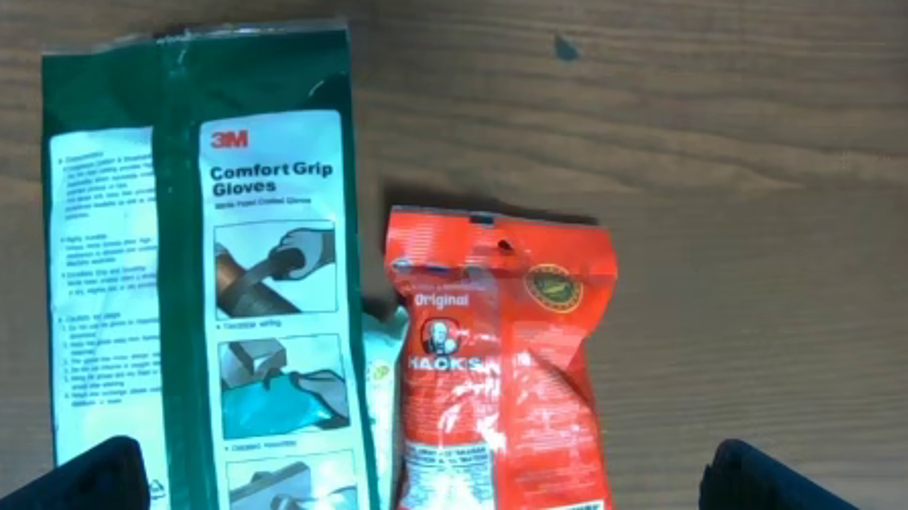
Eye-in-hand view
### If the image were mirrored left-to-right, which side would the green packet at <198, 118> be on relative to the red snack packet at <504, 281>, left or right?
right

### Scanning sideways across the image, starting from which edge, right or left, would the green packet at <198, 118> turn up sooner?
left

